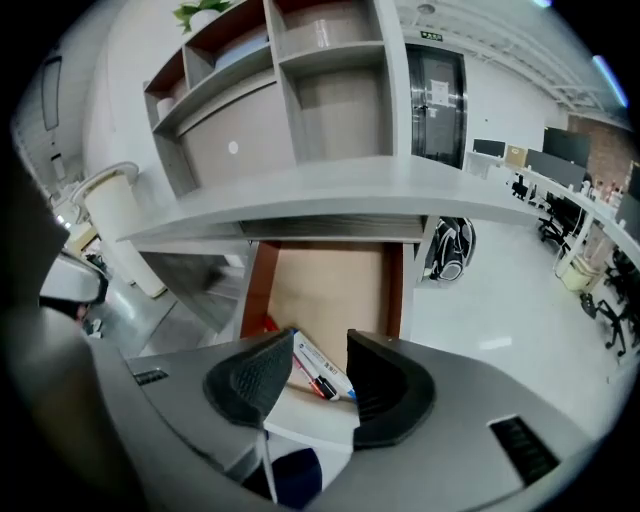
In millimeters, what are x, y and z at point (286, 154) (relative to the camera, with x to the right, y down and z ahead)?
(-115, -350, 460)

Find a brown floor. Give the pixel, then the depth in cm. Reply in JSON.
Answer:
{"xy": [331, 285], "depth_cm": 20.4}

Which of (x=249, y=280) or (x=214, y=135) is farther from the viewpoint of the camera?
(x=214, y=135)

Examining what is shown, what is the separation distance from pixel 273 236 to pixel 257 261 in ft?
0.144

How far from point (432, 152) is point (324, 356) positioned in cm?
338.4

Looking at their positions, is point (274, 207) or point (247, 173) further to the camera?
point (247, 173)

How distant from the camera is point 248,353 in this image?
6.2 cm

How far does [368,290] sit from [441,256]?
2.577ft

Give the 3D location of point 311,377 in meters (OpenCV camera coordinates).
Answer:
(-0.011, 0.162, 0.168)

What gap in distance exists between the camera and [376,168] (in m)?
0.159

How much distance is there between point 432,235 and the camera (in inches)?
4.97

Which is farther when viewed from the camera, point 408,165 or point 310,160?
point 310,160

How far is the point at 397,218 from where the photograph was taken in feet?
0.440

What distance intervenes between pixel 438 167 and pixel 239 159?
645 mm

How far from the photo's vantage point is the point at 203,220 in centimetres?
12.0

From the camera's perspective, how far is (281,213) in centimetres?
9.9

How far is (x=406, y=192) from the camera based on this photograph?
0.082m

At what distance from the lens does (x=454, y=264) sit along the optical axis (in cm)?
67.0
